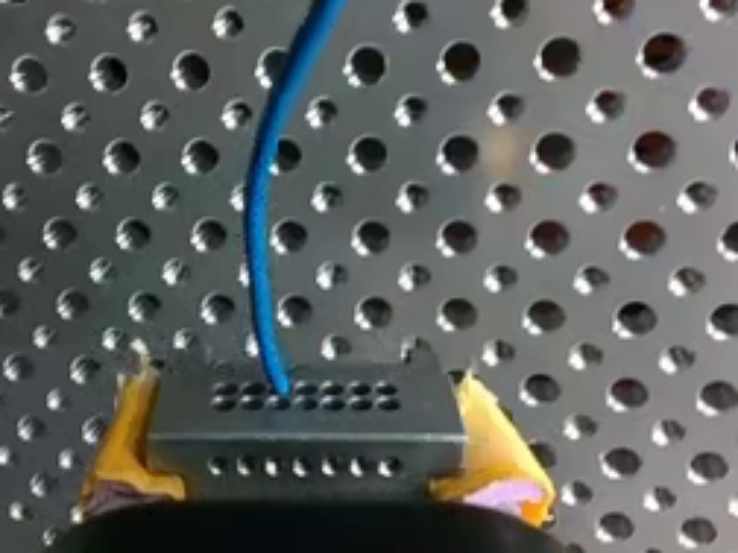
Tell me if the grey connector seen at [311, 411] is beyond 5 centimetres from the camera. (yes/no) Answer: yes
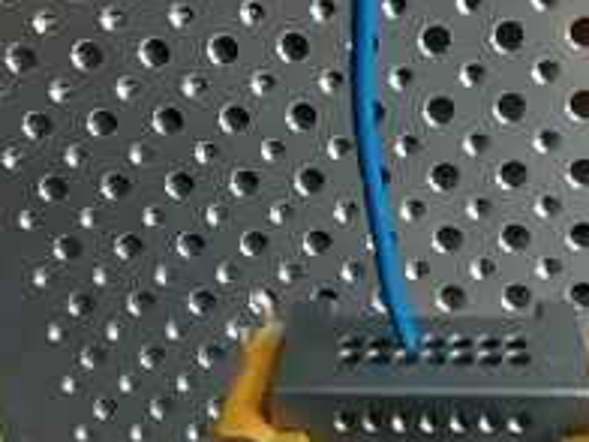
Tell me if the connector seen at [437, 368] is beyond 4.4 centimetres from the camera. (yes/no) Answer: yes
